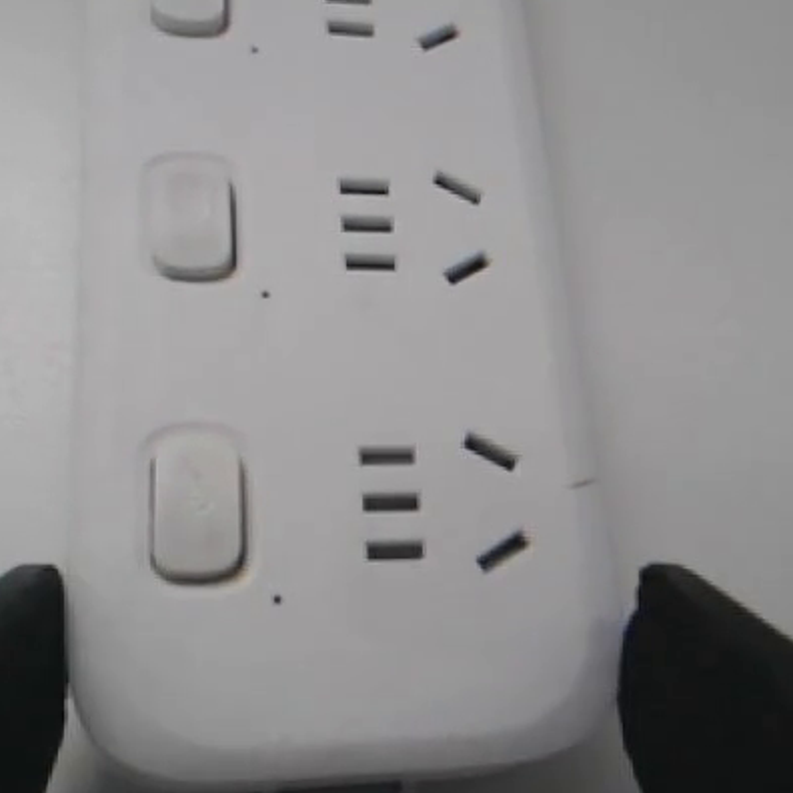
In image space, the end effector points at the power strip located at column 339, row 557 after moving up.
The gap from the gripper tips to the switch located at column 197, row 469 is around 3.2 cm.
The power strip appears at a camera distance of 12.1 cm.
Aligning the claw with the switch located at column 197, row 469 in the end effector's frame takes 2.0 cm left and 2.2 cm up.
